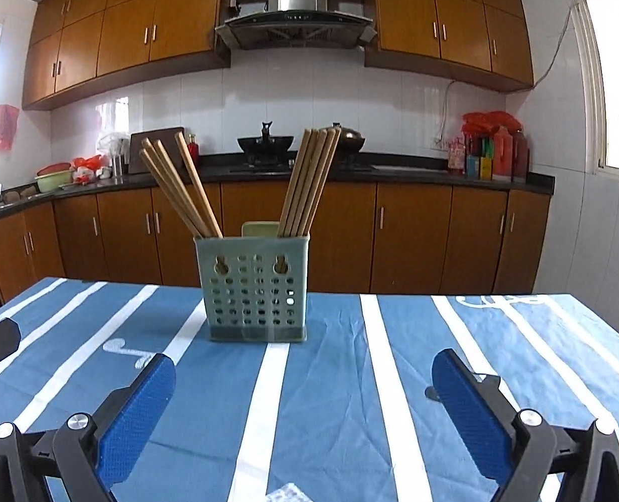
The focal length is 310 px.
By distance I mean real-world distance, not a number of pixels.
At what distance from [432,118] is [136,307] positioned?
209.2 centimetres

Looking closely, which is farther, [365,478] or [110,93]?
[110,93]

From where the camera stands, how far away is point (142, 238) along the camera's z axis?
1.506 meters

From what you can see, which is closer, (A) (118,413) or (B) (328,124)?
(A) (118,413)

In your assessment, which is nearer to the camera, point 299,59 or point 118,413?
point 118,413

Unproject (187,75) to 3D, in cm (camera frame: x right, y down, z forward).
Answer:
(-82.9, -121.8, 176.1)

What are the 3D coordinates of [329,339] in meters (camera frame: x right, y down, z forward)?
(0.027, 0.117, 0.400)

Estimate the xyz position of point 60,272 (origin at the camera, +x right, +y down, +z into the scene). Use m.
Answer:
(-1.598, 0.116, 1.512)

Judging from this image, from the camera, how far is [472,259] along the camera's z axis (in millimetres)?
1591

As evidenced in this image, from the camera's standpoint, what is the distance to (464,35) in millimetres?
1373

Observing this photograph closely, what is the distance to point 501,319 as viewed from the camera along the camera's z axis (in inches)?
17.31

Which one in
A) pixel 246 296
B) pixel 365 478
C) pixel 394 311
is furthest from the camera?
pixel 394 311

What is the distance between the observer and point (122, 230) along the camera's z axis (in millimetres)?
1486

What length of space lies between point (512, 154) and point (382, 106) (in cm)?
91.3

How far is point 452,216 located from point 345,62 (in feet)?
3.976

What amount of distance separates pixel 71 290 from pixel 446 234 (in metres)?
1.618

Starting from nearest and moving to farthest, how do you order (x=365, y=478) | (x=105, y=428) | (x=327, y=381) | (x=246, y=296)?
(x=105, y=428)
(x=365, y=478)
(x=327, y=381)
(x=246, y=296)

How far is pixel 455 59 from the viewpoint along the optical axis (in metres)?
1.434

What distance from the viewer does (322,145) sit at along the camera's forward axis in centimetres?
27.4

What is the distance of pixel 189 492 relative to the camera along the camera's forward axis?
0.574ft

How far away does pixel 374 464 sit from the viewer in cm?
21.2

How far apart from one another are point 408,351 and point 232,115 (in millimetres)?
1918

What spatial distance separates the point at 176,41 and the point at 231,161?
88.7 cm
